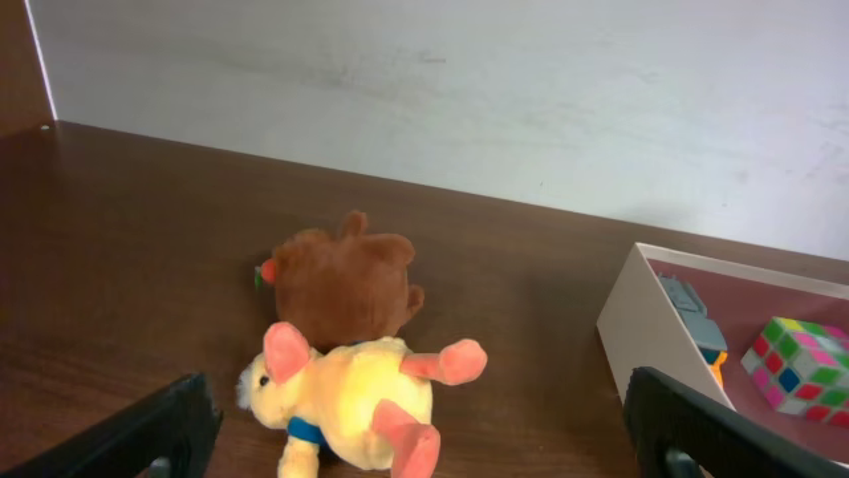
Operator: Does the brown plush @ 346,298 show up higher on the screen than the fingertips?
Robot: yes
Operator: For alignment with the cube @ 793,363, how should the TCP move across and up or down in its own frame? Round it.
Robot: right by 29 centimeters, down by 16 centimeters
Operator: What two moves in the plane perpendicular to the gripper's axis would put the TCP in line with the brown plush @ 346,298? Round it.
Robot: left by 5 centimeters, down by 9 centimeters
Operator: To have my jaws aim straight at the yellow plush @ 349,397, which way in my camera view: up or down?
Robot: down
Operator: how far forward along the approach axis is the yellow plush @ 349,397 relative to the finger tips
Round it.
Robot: 9 centimeters
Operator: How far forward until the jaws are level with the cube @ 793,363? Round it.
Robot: 19 centimeters
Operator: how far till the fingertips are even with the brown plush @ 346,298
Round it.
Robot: 17 centimeters
